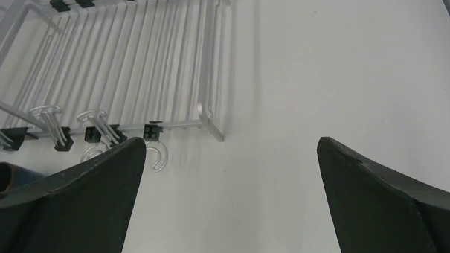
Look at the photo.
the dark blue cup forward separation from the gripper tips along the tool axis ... 4.2 inches
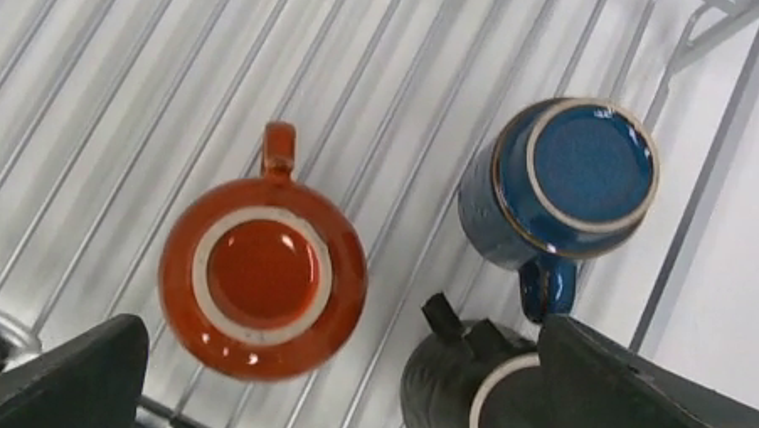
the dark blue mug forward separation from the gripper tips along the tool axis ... 3.3 inches
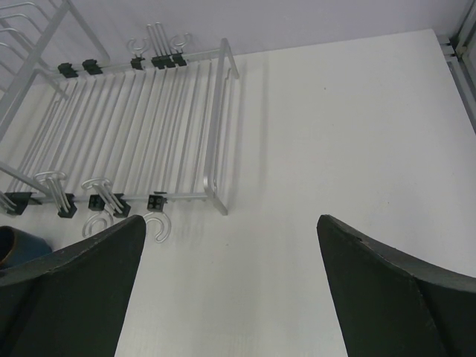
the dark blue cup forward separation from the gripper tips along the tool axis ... 4.6 inches
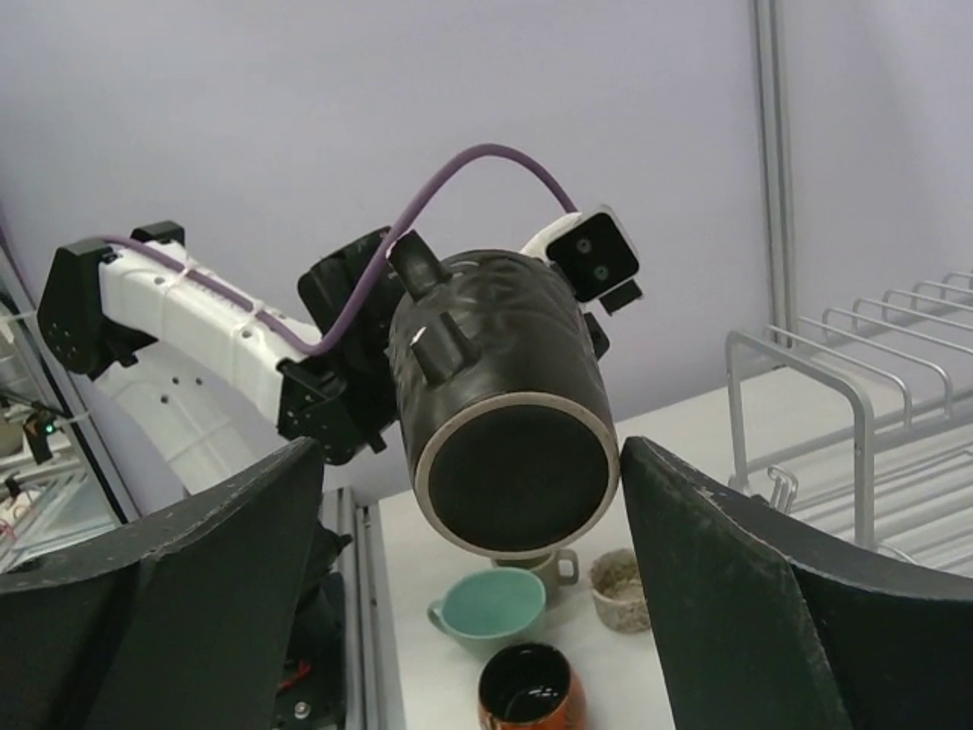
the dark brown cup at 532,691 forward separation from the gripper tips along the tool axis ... 1.0 inches
